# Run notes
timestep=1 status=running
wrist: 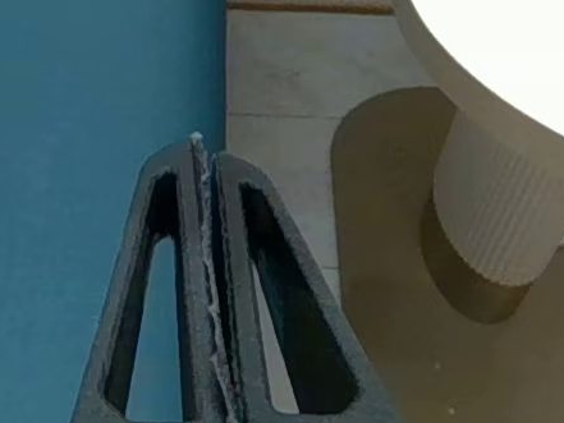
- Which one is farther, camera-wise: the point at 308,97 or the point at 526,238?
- the point at 308,97
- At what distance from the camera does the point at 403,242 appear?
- 4.2 ft
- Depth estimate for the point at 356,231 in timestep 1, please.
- 4.2 ft
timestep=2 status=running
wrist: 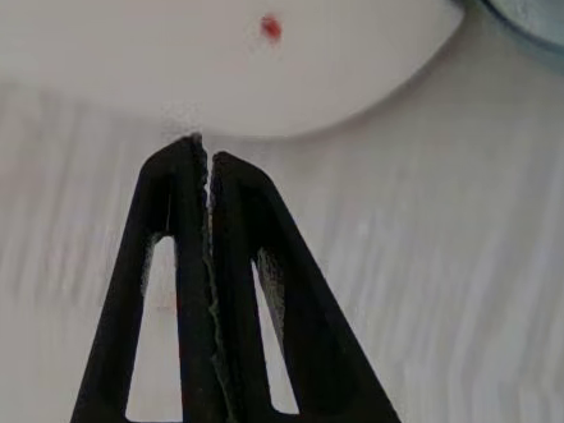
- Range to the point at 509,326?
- 1.2 ft
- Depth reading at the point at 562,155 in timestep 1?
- 1.2 ft
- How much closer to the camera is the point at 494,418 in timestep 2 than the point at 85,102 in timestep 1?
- 1.3 ft
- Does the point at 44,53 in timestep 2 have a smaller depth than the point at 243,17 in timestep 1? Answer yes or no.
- yes
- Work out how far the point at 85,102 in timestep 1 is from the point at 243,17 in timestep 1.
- 3.0 ft
